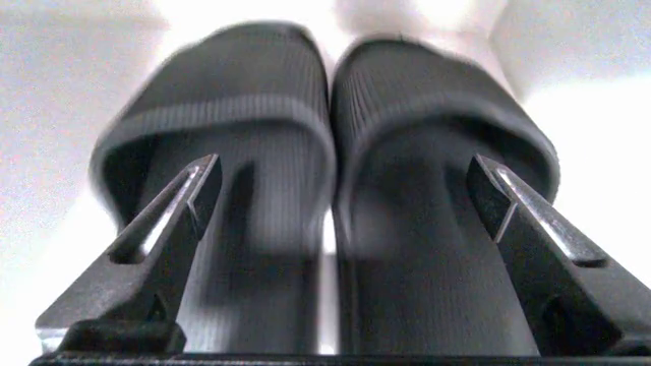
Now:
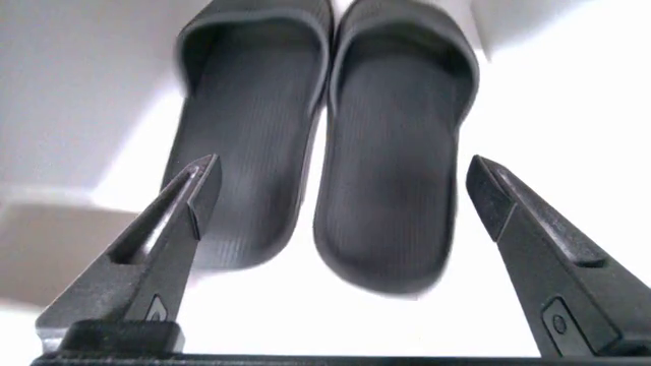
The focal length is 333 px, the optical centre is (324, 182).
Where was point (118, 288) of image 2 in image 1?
on the gripper
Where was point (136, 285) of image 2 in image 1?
on the gripper
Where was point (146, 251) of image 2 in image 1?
on the gripper
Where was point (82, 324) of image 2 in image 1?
on the gripper
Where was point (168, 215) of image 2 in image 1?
on the gripper
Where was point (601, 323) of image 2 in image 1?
on the gripper
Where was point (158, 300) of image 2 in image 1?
on the gripper
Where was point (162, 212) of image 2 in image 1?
on the gripper
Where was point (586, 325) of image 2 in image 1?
on the gripper
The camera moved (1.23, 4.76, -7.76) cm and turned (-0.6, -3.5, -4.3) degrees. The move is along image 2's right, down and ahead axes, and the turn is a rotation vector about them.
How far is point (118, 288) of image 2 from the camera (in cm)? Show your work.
Same point in image 1: it moves with the camera, so can't triangulate
Depth by eye ≈ 6.6 cm
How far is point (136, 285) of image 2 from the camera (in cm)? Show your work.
Same point in image 1: it moves with the camera, so can't triangulate
Depth by eye ≈ 6.7 cm
